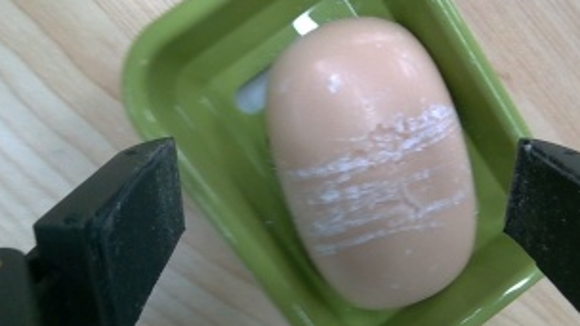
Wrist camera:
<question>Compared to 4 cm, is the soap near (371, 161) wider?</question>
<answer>yes</answer>
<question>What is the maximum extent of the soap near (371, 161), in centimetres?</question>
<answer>9.0 cm</answer>
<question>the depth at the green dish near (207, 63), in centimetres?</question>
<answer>13.1 cm</answer>
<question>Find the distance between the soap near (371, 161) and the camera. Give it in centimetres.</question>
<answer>11.7 cm</answer>
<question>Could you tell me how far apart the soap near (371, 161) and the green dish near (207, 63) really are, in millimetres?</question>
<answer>60 mm</answer>
